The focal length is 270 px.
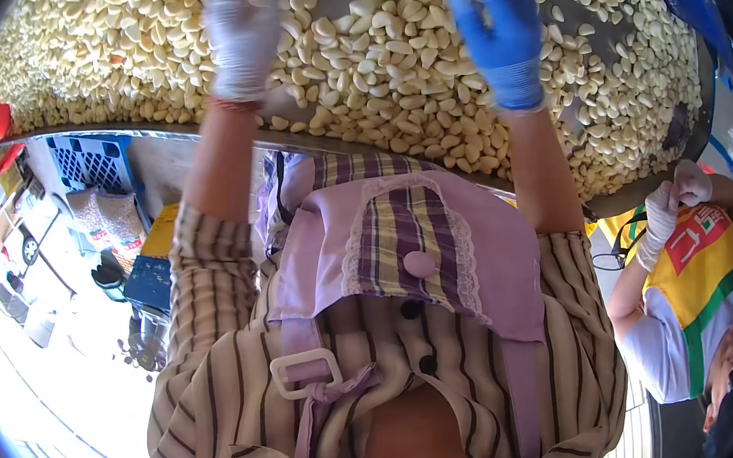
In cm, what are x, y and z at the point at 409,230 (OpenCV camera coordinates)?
(2.9, 0.1, 18.3)

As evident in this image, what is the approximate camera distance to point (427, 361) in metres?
0.146

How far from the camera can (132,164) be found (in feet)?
4.750

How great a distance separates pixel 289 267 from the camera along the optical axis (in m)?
0.184

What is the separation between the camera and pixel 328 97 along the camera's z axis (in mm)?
340

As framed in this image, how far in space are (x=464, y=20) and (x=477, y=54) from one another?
0.109 ft

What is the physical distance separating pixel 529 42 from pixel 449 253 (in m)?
0.190

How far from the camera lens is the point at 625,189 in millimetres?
410

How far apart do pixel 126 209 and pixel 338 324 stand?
2.452 meters

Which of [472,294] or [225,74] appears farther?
[225,74]

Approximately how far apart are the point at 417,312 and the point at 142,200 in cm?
266.2

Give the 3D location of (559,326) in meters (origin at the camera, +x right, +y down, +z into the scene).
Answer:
(0.139, 0.071, 0.152)

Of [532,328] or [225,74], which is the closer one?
[532,328]

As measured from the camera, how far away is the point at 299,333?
0.145 m

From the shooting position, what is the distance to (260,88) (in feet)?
0.656

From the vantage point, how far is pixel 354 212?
18.9cm

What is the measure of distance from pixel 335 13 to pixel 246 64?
0.565ft

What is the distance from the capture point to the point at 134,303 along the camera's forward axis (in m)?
1.493

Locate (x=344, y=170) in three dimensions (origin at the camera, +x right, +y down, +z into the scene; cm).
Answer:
(-2.5, -6.8, 31.4)

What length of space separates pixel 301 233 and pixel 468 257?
127mm
